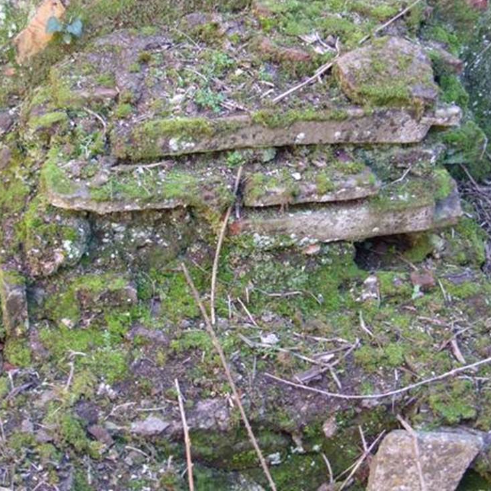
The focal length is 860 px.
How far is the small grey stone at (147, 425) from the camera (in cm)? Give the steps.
Edge pixels: (129, 428), (170, 423)
Actual span ≈ 14.4 cm
Apparent span = √((170 − 129)² + (428 − 423)²) = 41 px
Distance from the camera = focal length × actual span / apparent span = 860 × 14.4 / 41 = 302.0 cm
